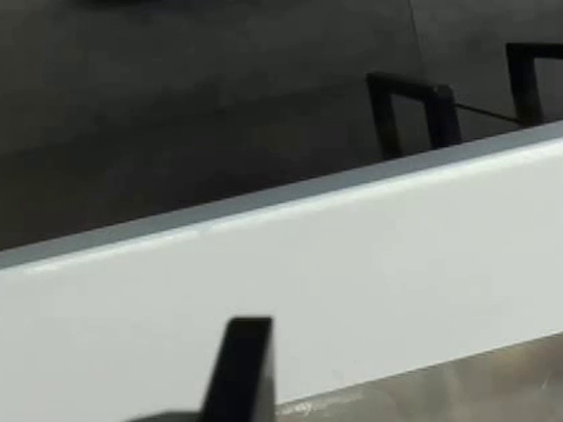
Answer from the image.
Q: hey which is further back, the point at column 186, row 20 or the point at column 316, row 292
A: The point at column 186, row 20
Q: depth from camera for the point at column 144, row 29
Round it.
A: 47 inches
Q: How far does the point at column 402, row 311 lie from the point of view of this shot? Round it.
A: 16 inches
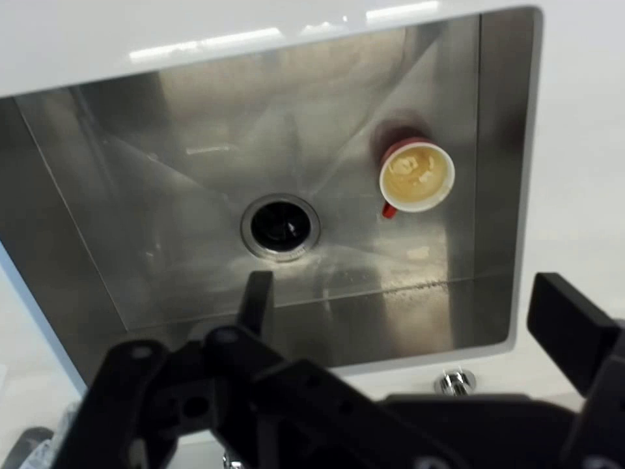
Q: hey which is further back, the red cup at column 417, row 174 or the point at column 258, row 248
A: The point at column 258, row 248
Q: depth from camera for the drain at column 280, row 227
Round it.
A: 28 inches
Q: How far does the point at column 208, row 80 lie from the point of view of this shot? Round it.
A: 23 inches
